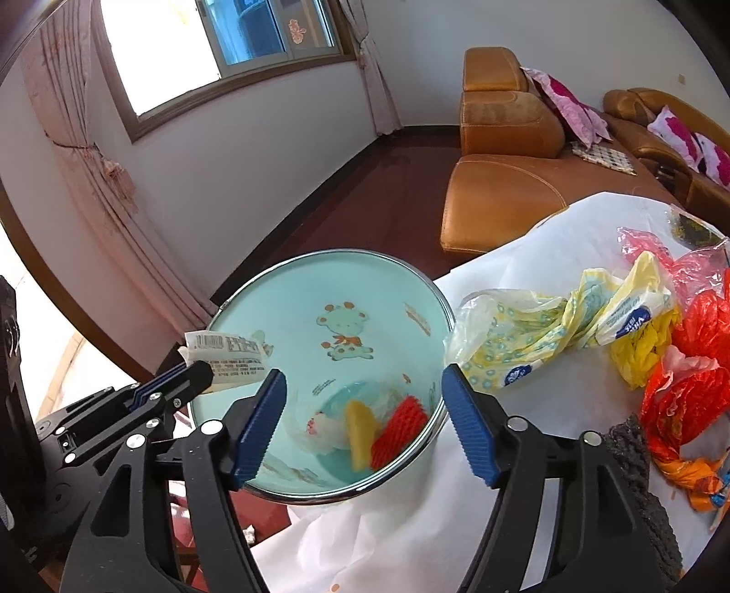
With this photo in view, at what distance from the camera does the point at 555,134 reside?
0.764 metres

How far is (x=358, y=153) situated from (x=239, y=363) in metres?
2.113

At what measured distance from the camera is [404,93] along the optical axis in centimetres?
193.5

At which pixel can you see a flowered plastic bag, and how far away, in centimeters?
(524,340), 12.1 centimeters

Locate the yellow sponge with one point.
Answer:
(357, 434)

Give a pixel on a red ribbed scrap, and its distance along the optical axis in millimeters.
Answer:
[397, 431], 288 millimeters

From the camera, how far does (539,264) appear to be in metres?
0.183

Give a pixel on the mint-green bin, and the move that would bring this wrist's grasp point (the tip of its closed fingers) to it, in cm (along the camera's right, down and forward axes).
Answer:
(255, 297), offset (-10.8, -3.9, 14.1)

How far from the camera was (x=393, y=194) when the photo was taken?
1631 mm

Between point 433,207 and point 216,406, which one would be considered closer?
point 216,406

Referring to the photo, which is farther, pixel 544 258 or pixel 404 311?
pixel 404 311

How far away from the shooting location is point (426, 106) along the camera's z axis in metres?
1.980

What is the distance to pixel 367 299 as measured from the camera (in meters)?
0.296

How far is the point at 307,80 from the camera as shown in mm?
1302

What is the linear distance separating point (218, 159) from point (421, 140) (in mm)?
1855

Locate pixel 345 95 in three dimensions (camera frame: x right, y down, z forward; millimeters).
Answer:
(-116, -1474, 1645)

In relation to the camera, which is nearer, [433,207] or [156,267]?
[156,267]

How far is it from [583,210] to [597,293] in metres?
0.167

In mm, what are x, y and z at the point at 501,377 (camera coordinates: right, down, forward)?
(66, 37, 118)

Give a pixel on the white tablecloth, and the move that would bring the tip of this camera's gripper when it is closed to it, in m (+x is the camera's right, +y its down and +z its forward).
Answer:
(410, 538), offset (0.024, 0.084, -0.027)

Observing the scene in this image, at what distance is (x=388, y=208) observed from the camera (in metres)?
1.520

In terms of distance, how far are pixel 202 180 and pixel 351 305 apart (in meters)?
1.037
